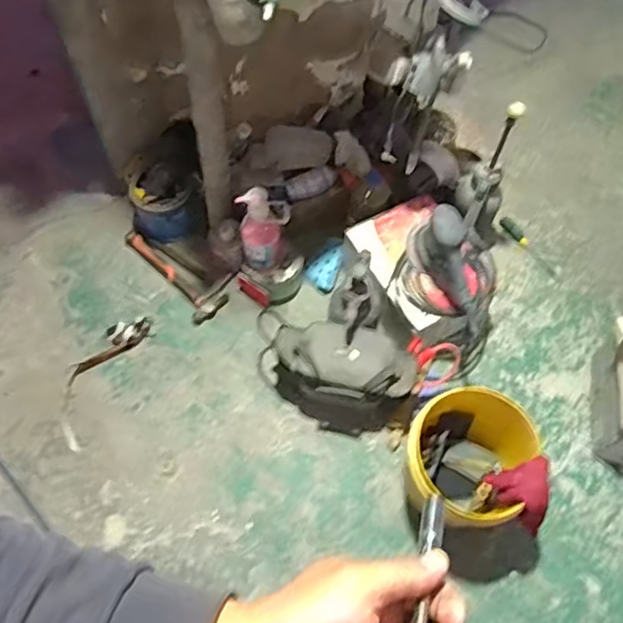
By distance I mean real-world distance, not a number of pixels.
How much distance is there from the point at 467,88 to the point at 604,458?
1.22 metres

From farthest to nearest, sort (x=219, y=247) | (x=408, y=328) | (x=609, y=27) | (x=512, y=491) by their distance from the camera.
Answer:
(x=609, y=27) → (x=219, y=247) → (x=408, y=328) → (x=512, y=491)

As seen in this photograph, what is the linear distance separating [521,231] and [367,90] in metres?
0.59

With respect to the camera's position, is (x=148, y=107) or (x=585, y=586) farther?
(x=148, y=107)

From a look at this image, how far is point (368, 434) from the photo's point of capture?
147.3 centimetres

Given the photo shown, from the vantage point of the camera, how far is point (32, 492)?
141.6 centimetres

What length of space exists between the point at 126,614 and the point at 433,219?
1236 mm

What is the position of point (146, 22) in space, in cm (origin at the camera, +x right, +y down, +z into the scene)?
(-36.0, -63.3, 131.9)

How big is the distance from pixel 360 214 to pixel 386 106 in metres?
0.32

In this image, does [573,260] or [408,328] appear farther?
[573,260]

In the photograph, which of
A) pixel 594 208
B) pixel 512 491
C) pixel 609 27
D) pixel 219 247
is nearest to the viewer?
pixel 512 491

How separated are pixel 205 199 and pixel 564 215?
1.03 metres

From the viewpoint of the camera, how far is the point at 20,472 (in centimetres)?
142.7

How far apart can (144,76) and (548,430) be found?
1.29m

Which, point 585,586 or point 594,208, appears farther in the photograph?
point 594,208

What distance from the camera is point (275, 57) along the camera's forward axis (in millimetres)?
1414

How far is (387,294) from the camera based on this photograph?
4.637 feet

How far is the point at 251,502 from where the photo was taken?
1402 millimetres

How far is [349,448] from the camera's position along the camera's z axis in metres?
1.45

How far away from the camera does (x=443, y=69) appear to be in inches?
47.71

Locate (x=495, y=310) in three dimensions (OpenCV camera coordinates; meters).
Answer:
(0.498, -0.004, 1.632)

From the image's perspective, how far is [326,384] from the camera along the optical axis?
1359mm

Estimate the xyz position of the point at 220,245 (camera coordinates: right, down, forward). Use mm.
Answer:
(-229, -170, 1548)
